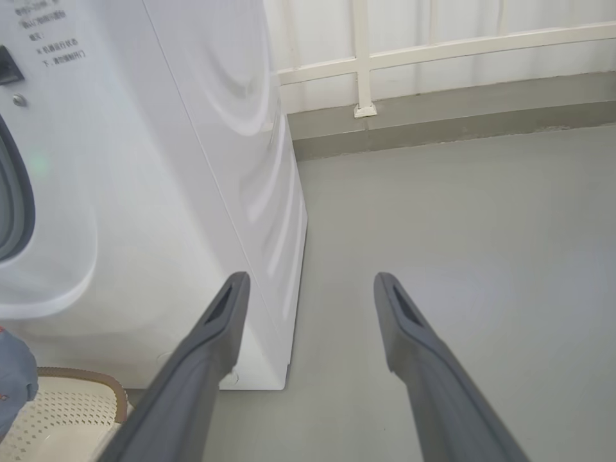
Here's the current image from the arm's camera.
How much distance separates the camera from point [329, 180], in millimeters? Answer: About 905 mm.
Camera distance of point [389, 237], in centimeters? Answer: I'd say 68.0 cm.
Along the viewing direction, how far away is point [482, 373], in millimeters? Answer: Estimated at 429 mm.
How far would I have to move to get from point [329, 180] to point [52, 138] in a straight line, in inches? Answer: That's roughly 28.9 in.
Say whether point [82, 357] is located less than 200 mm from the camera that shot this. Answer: Nope
